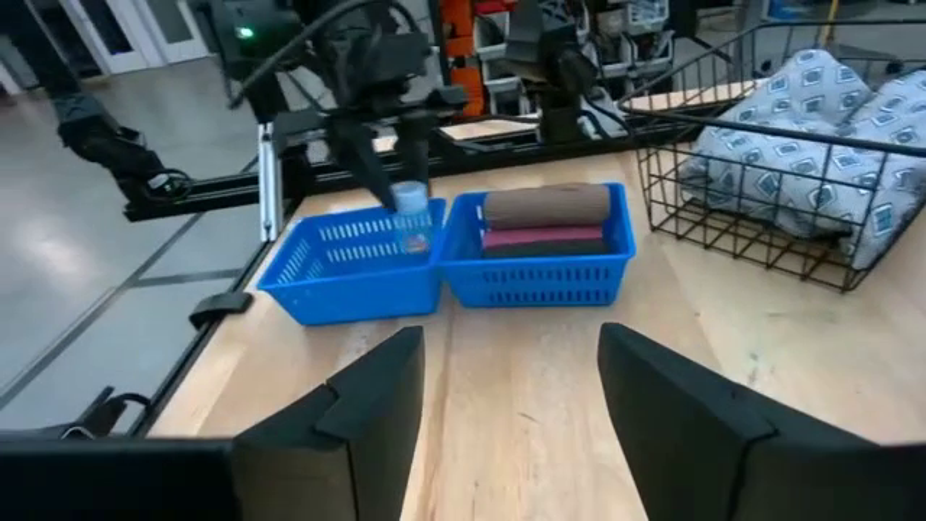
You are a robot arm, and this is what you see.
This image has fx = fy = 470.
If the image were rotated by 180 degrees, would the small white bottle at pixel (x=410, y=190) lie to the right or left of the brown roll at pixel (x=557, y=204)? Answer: Right.
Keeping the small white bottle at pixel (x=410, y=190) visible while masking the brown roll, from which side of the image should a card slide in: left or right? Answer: Right.
